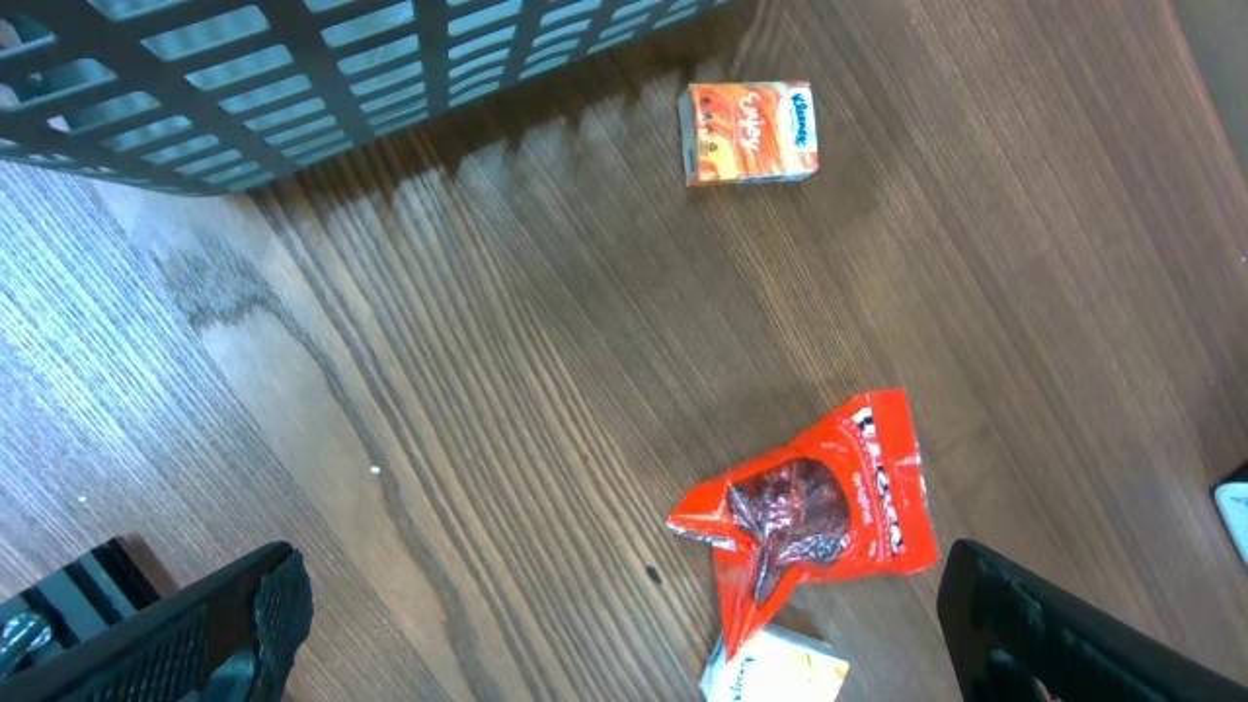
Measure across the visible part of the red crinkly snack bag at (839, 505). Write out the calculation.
Physical size ≈ 13.6 cm
Edge pixels: (715, 563), (919, 469)
Apparent size = √((919 − 715)² + (563 − 469)²) = 225 px
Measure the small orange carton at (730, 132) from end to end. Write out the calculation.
Physical size ≈ 7.8 cm
Edge pixels: (682, 135), (816, 129)
Apparent size = √((816 − 682)² + (135 − 129)²) = 134 px
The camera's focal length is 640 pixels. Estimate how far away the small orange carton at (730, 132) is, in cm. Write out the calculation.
Distance from the camera = focal length × physical size / apparent size = 640 × 7.8 / 134 = 37.3 cm
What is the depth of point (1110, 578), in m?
0.440
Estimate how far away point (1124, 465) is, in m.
0.442
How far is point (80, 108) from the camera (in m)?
0.156
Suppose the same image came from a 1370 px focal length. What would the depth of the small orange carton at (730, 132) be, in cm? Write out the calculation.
Distance from the camera = focal length × physical size / apparent size = 1370 × 7.8 / 134 = 79.7 cm
